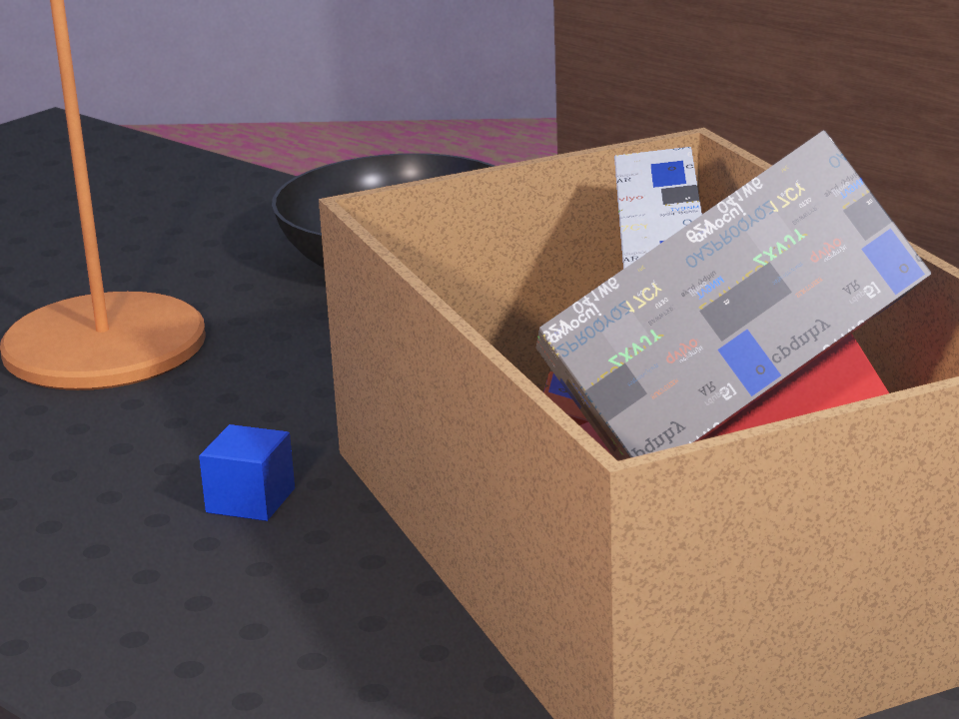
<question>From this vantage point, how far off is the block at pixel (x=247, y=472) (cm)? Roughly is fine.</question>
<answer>112cm</answer>
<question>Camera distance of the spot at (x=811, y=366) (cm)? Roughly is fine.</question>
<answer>99cm</answer>
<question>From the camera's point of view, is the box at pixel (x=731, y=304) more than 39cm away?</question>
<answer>yep</answer>
